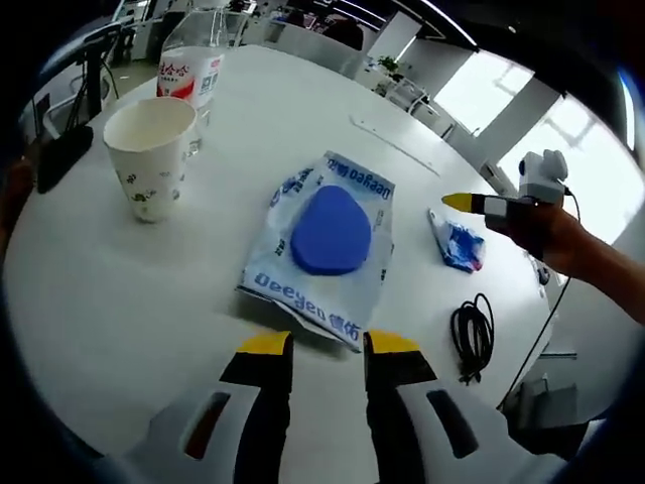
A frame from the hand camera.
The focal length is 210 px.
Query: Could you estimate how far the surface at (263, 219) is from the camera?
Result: 0.181 meters
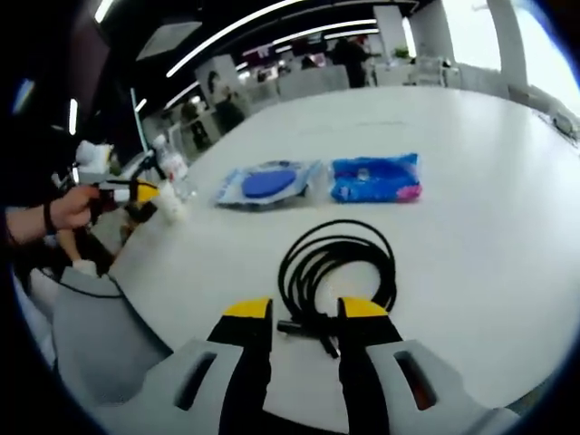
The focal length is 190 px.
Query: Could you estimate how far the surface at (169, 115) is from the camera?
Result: 3.455 meters
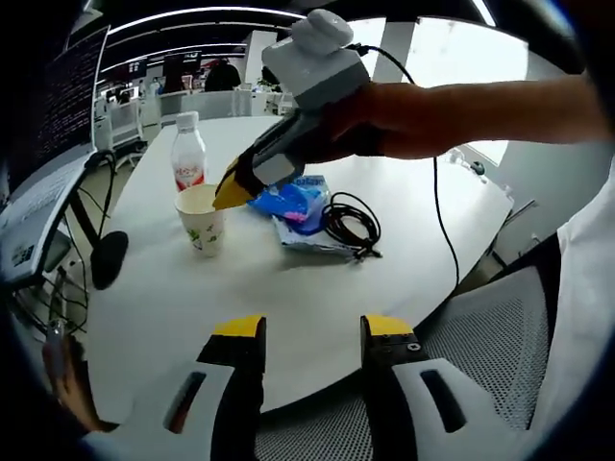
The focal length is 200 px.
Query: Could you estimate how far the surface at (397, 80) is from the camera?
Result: 2.267 meters
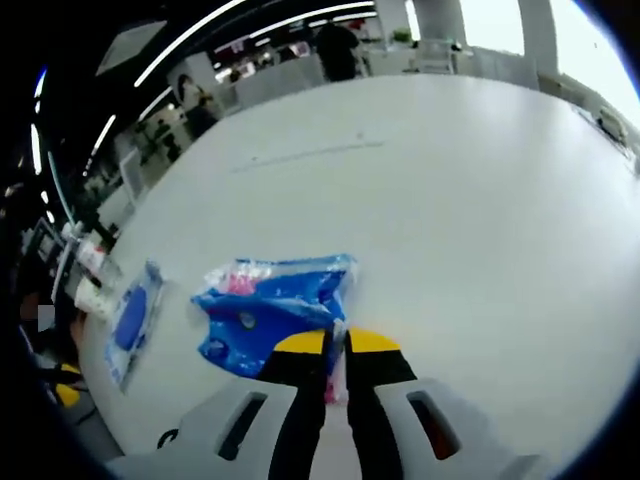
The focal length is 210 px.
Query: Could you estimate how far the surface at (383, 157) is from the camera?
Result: 0.261 meters
